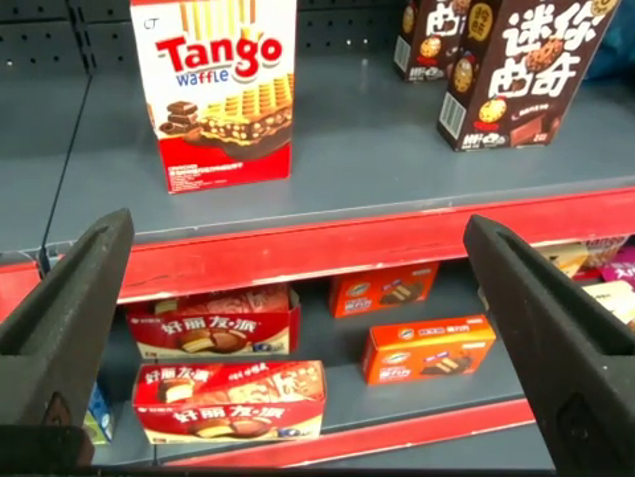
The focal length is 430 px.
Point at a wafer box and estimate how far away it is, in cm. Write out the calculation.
Pixel: (225, 92)
Endpoints: (144, 96), (294, 96)
Size in the image = 294 - 144 = 150 px
Real size ~ 9.8 cm
Depth = focal length * real size / size in the image = 430 * 9.8 / 150 = 28.1 cm
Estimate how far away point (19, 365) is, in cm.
7.1
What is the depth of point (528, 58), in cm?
31.4
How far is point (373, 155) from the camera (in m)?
0.36
